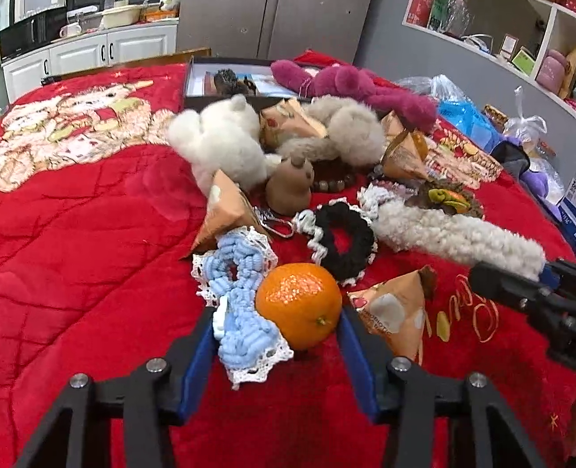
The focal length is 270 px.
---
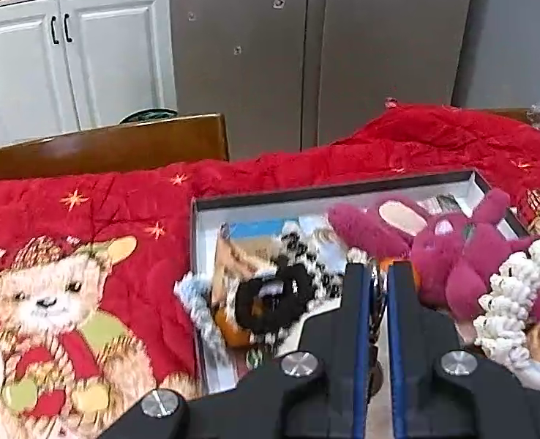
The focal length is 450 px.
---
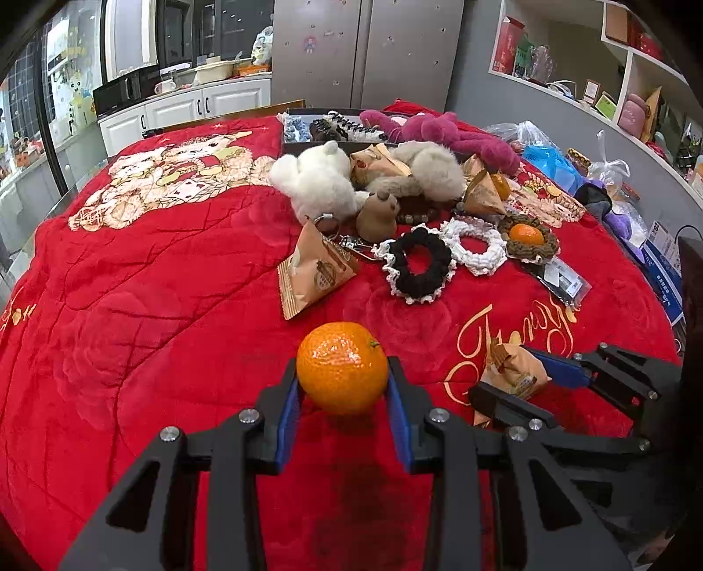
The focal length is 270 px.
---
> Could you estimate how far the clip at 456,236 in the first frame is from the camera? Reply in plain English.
I'd estimate 13.7 centimeters.
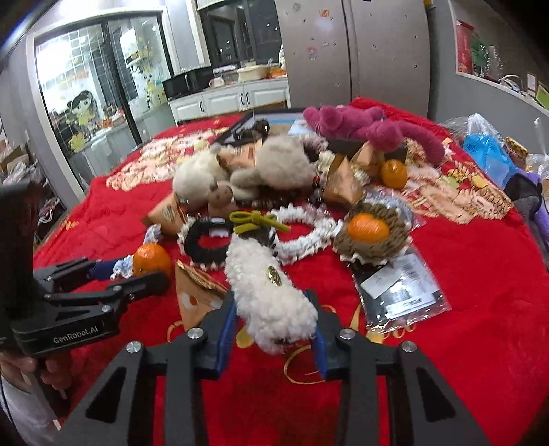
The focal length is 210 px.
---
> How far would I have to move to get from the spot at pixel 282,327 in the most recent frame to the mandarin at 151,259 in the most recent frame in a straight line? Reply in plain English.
Just about 13.4 centimeters.
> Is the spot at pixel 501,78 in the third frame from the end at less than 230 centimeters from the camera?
yep
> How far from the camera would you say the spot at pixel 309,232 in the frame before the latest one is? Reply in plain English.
Around 15.6 centimeters.
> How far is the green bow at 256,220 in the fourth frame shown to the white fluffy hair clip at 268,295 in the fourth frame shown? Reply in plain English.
approx 6.0 centimeters
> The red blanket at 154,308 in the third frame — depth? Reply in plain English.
The depth is 16.1 centimeters.
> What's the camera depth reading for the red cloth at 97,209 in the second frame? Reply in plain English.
Its depth is about 49.1 centimeters.
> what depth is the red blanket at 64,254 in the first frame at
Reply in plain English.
13.7 centimeters, roughly.
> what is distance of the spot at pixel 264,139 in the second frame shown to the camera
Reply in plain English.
I'd say 143.3 centimeters.
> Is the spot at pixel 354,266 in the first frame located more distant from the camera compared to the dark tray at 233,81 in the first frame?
nope
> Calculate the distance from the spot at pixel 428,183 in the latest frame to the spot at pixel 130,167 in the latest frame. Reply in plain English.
Around 65.1 centimeters.
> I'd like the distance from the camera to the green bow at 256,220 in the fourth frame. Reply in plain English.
The camera is 13.8 centimeters from the green bow at 256,220 in the fourth frame.
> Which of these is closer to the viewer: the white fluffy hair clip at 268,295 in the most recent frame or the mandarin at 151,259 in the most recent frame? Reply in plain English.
Looks like the white fluffy hair clip.
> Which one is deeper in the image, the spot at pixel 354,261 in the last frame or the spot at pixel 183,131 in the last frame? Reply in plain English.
the spot at pixel 183,131 in the last frame
